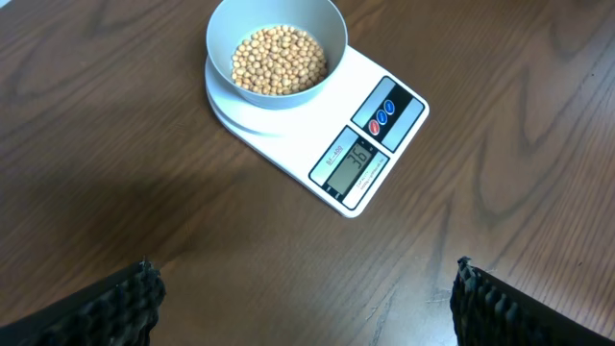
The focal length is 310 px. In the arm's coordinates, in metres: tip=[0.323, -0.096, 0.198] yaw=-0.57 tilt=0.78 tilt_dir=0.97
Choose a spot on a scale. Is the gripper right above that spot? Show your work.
Scale: pixel (333, 140)
Spot straight below the gripper: (300, 279)
Error right in the picture ≈ 0.030 m
Error up in the picture ≈ 0.130 m
Picture right, in the arm's axes = (cos(yaw), sin(yaw)) = (cos(-0.57), sin(-0.57)) = (0.842, -0.540)
Picture up, in the arm's axes = (-sin(yaw), cos(yaw)) = (0.540, 0.842)
Move = error right × picture right + error up × picture up = 0.030 × (0.842, -0.540) + 0.130 × (0.540, 0.842) = (0.095, 0.093) m
Target = tip + move = (0.323, -0.096) + (0.095, 0.093) = (0.418, -0.003) m
Length of the move = √(0.095² + 0.093²) = 0.133 m
Lined up (within 0.02 m)? 0.133 ≥ 0.02, so no
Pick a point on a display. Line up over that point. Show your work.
Display: pixel (351, 167)
Spot straight below the gripper: (300, 279)
Error right in the picture ≈ 0.047 m
Error up in the picture ≈ 0.104 m
Picture right, in the arm's axes = (cos(yaw), sin(yaw)) = (cos(-0.57), sin(-0.57)) = (0.842, -0.540)
Picture up, in the arm's axes = (-sin(yaw), cos(yaw)) = (0.540, 0.842)
Move = error right × picture right + error up × picture up = 0.047 × (0.842, -0.540) + 0.104 × (0.540, 0.842) = (0.096, 0.062) m
Target = tip + move = (0.323, -0.096) + (0.096, 0.062) = (0.419, -0.034) m
Length of the move = √(0.096² + 0.062²) = 0.114 m
Lined up already (within 0.02 m)? 0.114 ≥ 0.02, so no
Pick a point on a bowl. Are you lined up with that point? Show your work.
Bowl: pixel (242, 15)
Spot straight below the gripper: (300, 279)
Error right in the picture ≈ -0.059 m
Error up in the picture ≈ 0.235 m
Picture right, in the arm's axes = (cos(yaw), sin(yaw)) = (cos(-0.57), sin(-0.57)) = (0.842, -0.540)
Picture up, in the arm's axes = (-sin(yaw), cos(yaw)) = (0.540, 0.842)
Move = error right × picture right + error up × picture up = -0.059 × (0.842, -0.540) + 0.235 × (0.540, 0.842) = (0.077, 0.230) m
Target = tip + move = (0.323, -0.096) + (0.077, 0.230) = (0.400, 0.134) m
Length of the move = √(0.077² + 0.230²) = 0.243 m
Lined up (within 0.02 m)? 0.243 ≥ 0.02, so no
